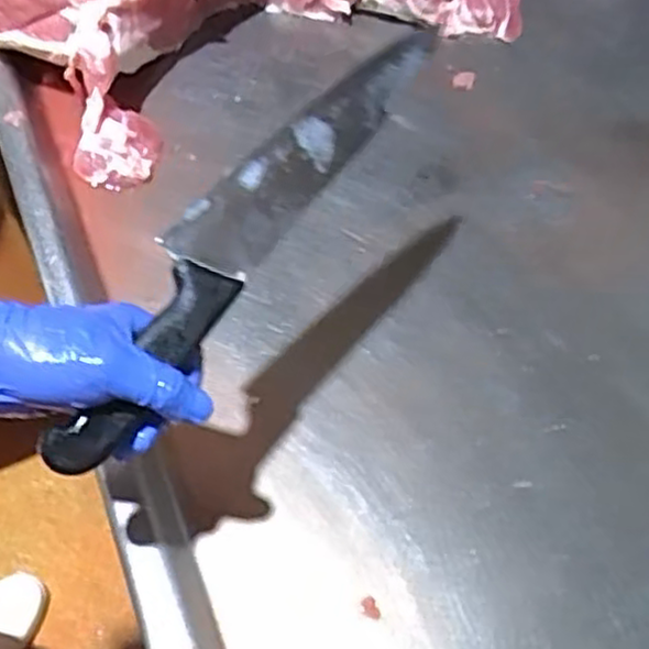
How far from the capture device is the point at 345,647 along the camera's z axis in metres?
0.499

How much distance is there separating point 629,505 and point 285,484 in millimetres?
246

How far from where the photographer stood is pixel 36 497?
131.5 cm

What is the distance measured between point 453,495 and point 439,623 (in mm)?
88

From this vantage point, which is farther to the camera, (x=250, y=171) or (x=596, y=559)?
(x=596, y=559)

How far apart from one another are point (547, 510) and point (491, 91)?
43.5 centimetres

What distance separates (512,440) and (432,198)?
235 mm

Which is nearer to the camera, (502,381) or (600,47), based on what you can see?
(502,381)

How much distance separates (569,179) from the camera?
737 mm

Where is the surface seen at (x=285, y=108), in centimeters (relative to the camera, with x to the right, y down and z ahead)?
(-3.7, -20.4, 75.3)

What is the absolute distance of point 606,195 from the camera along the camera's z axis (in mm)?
730

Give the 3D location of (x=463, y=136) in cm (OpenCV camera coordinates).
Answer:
(13.0, -17.5, 74.9)

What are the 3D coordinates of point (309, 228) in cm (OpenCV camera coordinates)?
(-1.3, -8.2, 68.3)

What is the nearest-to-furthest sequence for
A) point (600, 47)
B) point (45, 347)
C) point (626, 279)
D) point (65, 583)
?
point (45, 347) < point (626, 279) < point (600, 47) < point (65, 583)

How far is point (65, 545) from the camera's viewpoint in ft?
4.207

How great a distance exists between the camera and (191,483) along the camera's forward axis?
54.2cm

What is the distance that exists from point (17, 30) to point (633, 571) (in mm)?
653

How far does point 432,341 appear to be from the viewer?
0.631 m

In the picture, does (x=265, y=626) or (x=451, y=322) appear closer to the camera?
(x=265, y=626)

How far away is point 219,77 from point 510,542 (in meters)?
0.498

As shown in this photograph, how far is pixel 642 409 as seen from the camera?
2.034 feet

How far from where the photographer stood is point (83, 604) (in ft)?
4.071

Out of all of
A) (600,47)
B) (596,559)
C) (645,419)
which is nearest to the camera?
(596,559)
